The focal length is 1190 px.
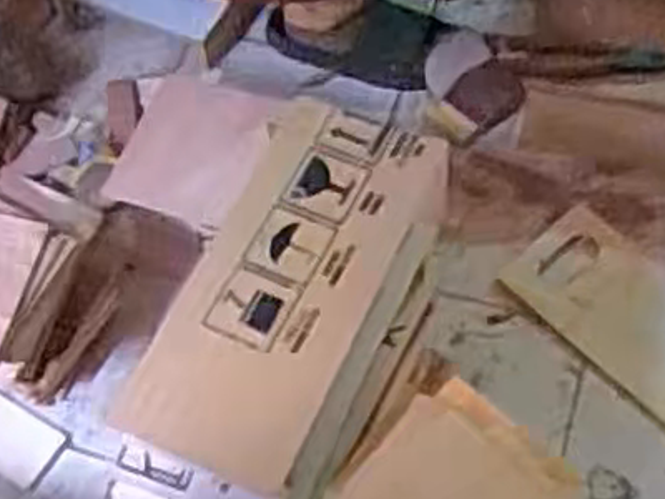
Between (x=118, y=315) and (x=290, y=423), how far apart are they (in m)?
0.47

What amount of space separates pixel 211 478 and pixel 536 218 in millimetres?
638

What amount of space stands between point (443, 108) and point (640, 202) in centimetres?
26.7

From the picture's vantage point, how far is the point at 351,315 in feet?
3.21

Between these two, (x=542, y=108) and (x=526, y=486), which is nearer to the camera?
(x=526, y=486)

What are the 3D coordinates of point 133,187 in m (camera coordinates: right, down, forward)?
(-0.232, -0.073, 1.380)

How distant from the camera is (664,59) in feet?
4.55

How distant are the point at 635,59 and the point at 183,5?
22.03 inches

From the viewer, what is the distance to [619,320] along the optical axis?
1377 mm

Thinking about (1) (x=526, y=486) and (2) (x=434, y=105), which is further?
(2) (x=434, y=105)

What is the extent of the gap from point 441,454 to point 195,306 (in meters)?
0.23

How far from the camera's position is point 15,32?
1563mm

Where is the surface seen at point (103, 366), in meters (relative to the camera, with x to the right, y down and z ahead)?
(-0.256, 0.130, 1.339)

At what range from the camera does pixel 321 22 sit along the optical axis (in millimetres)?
1531

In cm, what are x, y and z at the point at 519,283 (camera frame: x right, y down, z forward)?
(21.5, 3.8, 139.0)

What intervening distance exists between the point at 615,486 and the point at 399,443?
0.43 meters

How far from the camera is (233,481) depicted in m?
0.93

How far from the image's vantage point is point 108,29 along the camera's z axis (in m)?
1.54

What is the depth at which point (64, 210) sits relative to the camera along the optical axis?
1.28 metres

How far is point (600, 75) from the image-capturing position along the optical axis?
140.4cm
